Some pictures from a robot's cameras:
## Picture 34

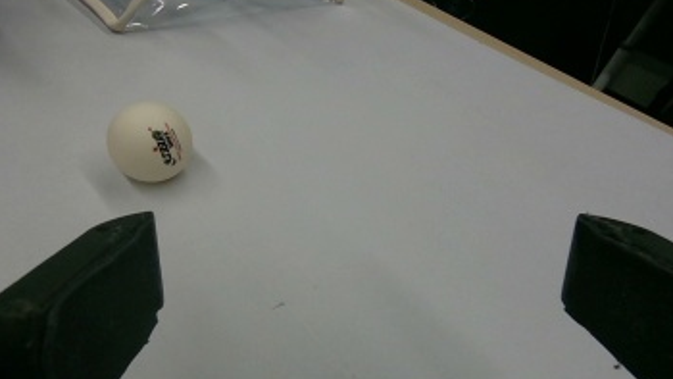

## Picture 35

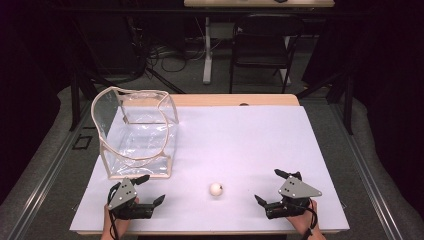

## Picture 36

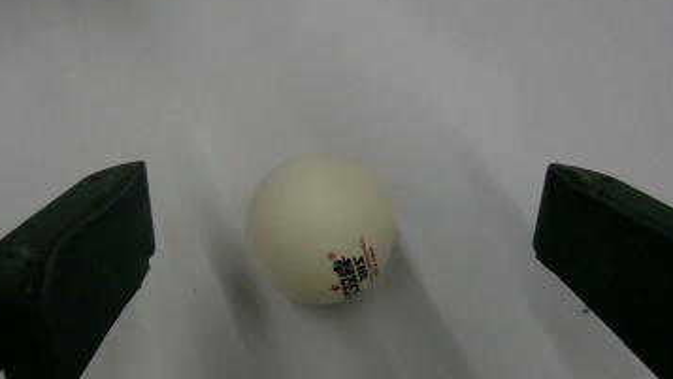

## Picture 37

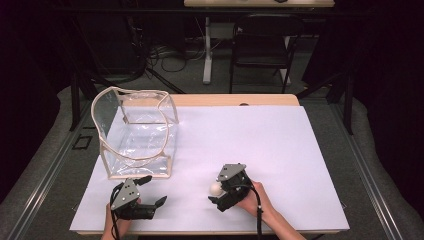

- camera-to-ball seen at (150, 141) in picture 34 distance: 7.5 in
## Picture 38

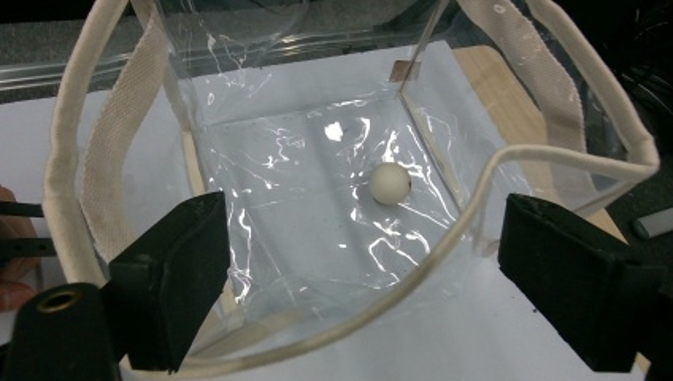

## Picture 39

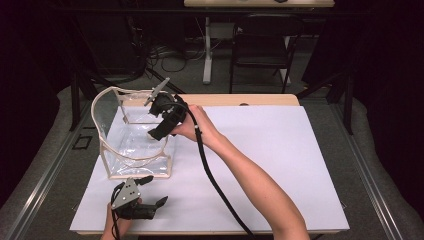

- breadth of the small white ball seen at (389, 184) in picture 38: 1.6 in
